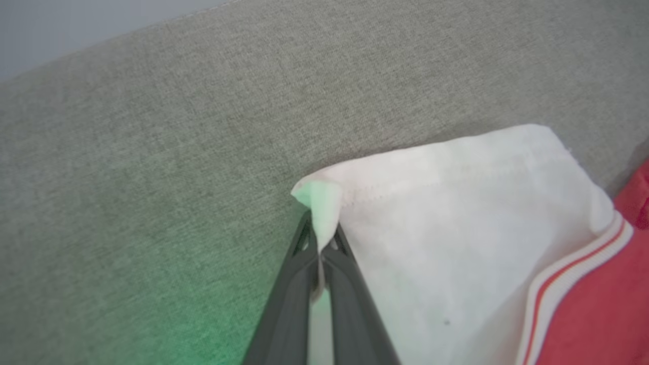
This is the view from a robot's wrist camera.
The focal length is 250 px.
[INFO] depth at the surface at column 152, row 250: 10.9 centimeters
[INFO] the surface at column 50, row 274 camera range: 10.1 centimeters
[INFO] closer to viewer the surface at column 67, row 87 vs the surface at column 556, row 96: the surface at column 67, row 87
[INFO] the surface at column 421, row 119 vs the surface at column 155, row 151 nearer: the surface at column 155, row 151
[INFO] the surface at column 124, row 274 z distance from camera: 10.5 centimeters
